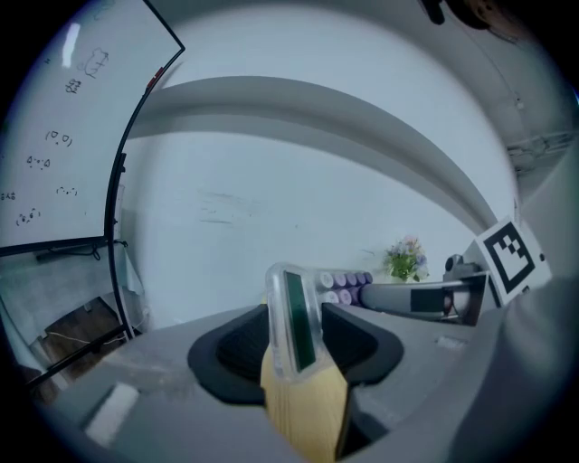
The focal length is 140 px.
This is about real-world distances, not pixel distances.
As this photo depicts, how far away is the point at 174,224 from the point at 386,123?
915 millimetres

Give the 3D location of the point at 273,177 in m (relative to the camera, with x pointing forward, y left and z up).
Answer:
(0.467, 0.066, 0.201)

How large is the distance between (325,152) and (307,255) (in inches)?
15.64

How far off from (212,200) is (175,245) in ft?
0.836

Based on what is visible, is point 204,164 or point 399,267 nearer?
point 399,267

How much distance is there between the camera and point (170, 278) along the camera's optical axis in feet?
1.560

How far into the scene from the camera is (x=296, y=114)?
441mm

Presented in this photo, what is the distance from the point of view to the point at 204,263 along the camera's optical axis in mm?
479

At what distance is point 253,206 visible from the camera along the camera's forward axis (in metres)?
0.473

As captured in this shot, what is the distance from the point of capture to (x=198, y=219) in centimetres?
46.6

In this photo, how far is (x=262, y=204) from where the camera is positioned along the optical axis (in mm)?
474

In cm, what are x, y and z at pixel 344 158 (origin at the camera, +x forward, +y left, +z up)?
(46.9, -20.1, 29.0)

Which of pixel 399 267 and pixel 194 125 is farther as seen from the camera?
pixel 194 125

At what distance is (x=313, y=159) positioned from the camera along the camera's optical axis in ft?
1.529

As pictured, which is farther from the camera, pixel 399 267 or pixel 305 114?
pixel 305 114

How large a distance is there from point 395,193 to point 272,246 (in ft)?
1.836

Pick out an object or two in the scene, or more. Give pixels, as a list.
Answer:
- calculator [291, 312]

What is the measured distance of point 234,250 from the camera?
0.481 metres
